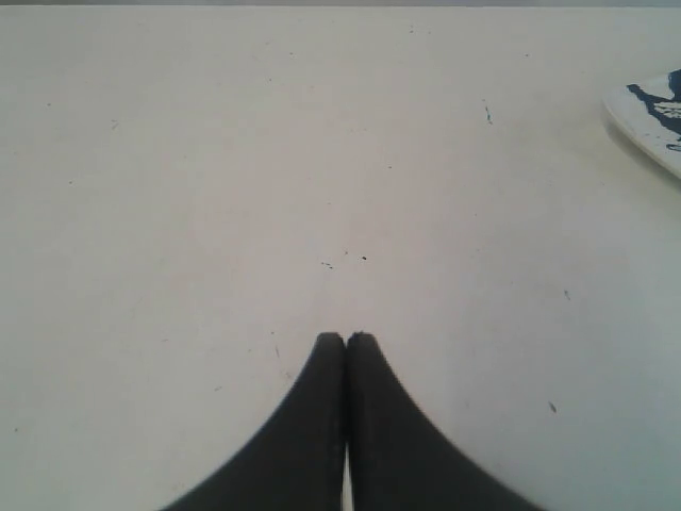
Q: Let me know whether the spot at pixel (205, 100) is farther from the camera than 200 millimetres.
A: Yes.
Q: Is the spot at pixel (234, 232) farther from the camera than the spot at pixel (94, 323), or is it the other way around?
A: The spot at pixel (234, 232).
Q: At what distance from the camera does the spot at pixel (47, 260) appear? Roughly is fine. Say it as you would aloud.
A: Three hundred thirty-one millimetres.
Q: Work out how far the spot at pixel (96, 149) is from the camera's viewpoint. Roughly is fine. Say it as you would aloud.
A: Four hundred twenty-two millimetres.
